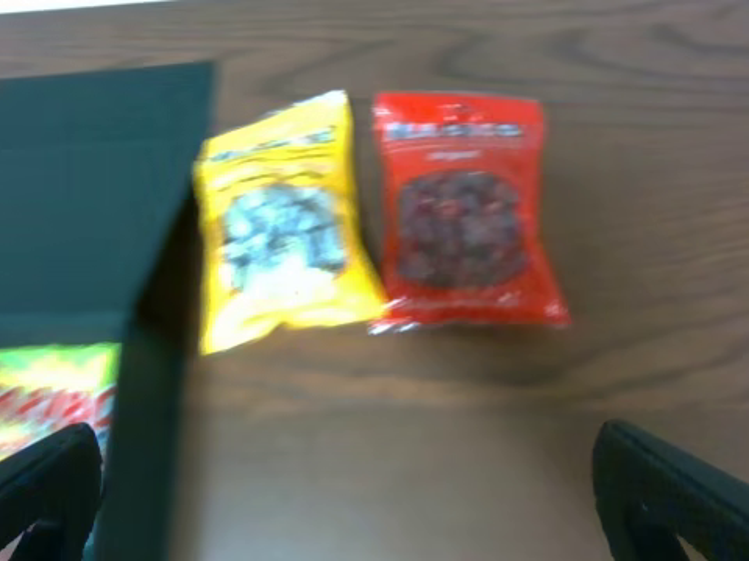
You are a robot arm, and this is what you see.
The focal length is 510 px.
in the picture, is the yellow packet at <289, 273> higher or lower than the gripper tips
Higher.

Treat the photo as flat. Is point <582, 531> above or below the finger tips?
Below.

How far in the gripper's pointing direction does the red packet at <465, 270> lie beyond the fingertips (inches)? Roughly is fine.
8 inches.

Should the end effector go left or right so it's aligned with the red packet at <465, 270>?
Right.

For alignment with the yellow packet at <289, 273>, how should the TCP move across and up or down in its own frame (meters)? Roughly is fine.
0.03 meters to the left, 0.05 meters down.

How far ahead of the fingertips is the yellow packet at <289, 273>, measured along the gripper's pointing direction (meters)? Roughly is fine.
0.21 meters.

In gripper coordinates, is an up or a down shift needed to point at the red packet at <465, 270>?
Down.

